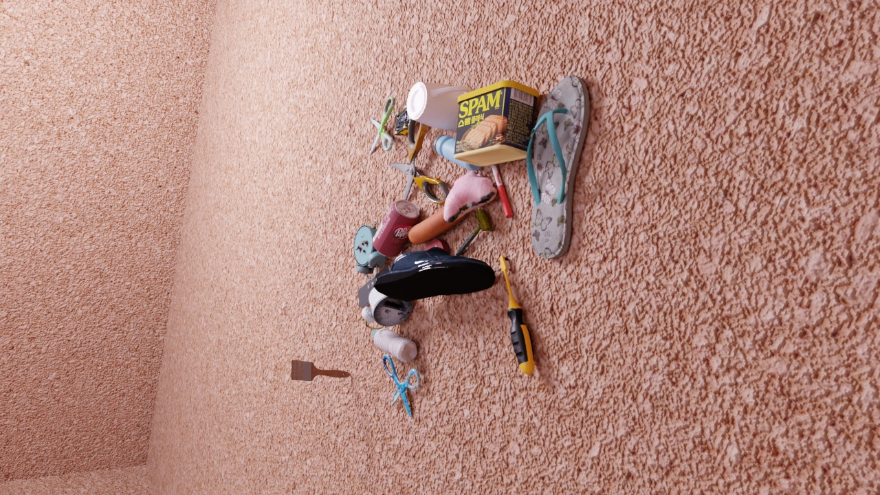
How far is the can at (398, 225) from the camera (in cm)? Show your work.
Edge pixels: (410, 202), (381, 253)
True size ≈ 11.9 cm
Size in the image = sqrt((410 - 381)^2 + (253 - 202)^2) = 59 px
Focal length ≈ 630 px
Distance from the camera = focal length * true size / size in the image = 630 * 11.9 / 59 = 127.1 cm
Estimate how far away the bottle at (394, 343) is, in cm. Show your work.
Edge pixels: (372, 333), (416, 355)
True size ≈ 10.0 cm
Size in the image = sqrt((416 - 372)^2 + (355 - 333)^2) = 49 px
Distance from the camera = focal length * true size / size in the image = 630 * 10.0 / 49 = 128.6 cm
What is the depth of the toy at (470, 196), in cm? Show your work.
Edge pixels: (443, 217), (496, 189)
True size ≈ 10.2 cm
Size in the image = sqrt((496 - 443)^2 + (217 - 189)^2) = 60 px
Distance from the camera = focal length * true size / size in the image = 630 * 10.2 / 60 = 107.1 cm
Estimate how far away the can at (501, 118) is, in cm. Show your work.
Edge pixels: (496, 82), (496, 164)
True size ≈ 13.1 cm
Size in the image = 164 - 82 = 82 px
Distance from the camera = focal length * true size / size in the image = 630 * 13.1 / 82 = 100.6 cm
